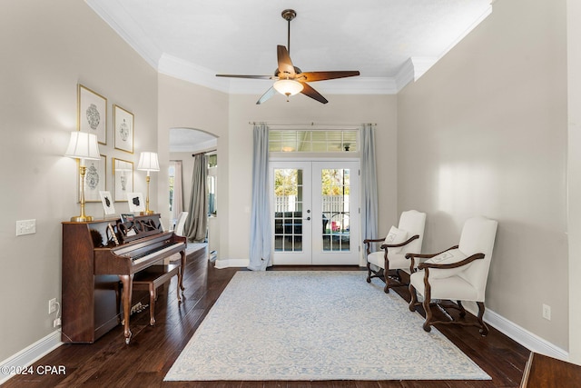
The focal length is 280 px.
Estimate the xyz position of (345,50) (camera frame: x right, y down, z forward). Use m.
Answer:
(0.83, -2.17, 4.30)

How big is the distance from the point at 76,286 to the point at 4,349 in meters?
0.59

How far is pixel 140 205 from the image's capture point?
3.69 meters

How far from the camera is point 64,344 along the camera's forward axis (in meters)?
2.57

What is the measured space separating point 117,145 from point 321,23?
296 centimetres

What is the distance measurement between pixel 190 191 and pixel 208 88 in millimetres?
4882

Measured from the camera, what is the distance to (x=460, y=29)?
12.3 feet

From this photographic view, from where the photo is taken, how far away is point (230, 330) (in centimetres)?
284

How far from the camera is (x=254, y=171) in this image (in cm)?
530

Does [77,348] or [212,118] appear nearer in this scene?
[77,348]

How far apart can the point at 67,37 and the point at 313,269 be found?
460 centimetres

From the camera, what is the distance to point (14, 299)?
219 centimetres

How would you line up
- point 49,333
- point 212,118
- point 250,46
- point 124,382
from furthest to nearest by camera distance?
point 212,118
point 250,46
point 49,333
point 124,382

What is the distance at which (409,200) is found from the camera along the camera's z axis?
16.1 feet

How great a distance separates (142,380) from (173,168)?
8.16 meters

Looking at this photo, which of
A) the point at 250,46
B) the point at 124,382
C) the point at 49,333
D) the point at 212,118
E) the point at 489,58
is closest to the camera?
the point at 124,382

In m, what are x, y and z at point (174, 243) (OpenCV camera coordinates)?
(-1.53, 0.65, 3.76)

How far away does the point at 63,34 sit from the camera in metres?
2.64

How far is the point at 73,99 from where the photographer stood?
2.77 m

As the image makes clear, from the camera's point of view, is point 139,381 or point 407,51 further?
point 407,51

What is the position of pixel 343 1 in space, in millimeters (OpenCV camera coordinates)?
(599, -2170, 3209)

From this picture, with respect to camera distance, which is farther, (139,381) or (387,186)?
(387,186)

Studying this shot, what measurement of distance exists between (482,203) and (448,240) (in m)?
0.78
